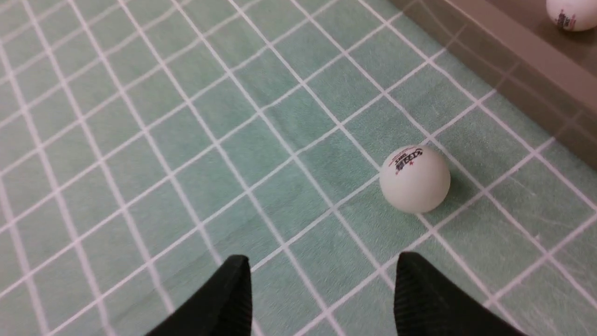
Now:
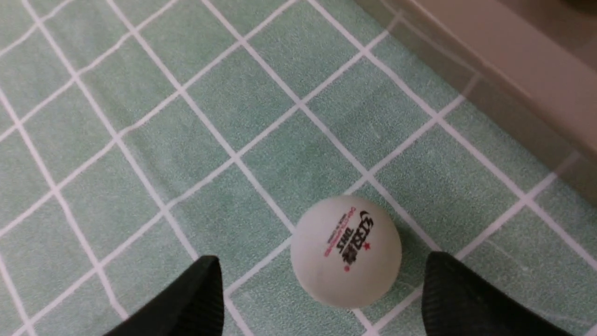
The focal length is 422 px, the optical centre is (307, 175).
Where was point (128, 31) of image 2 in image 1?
[265, 44]
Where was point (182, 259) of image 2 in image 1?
[307, 185]
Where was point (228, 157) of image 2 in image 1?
[335, 124]
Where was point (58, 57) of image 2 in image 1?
[215, 60]
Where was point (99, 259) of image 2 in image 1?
[248, 186]
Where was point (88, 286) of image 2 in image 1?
[241, 202]
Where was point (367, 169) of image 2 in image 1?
[430, 133]
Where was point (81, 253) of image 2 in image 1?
[237, 181]
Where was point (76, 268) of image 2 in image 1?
[232, 191]
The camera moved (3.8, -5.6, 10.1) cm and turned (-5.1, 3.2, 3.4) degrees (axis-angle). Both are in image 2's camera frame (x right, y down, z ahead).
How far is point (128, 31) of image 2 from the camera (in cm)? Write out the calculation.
Same point in image 1: (265, 44)
Lens distortion: small
Without the rotation = (265, 44) rotated by (5.1, -3.2, -3.4) degrees = (230, 4)
Shift in x = 230 − 128 = 102 px
Pixels from centre = 230 − 307 = -77 px
Depth = (focal length × move right − pixels from centre × move ahead) ÷ shift = (422 × 3.8 − (-77) × 10.1) ÷ 102 = (1603.6 − (-777.7)) ÷ 102 = 2381.3 ÷ 102 = 23.3 cm
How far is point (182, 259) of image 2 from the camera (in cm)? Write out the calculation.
Same point in image 1: (307, 185)
Lens distortion: small
Without the rotation = (307, 185) rotated by (5.1, -3.2, -3.4) degrees = (283, 148)
Shift in y = 148 − 259 = -111 px
Pixels from centre = 148 − 175 = -27 px
Depth = (focal length × move down − pixels from centre × move ahead) ÷ shift = (422 × (-5.6) − (-27) × 10.1) ÷ (-111) = (-2363.2 − (-272.7)) ÷ (-111) = -2090.5 ÷ (-111) = 18.8 cm
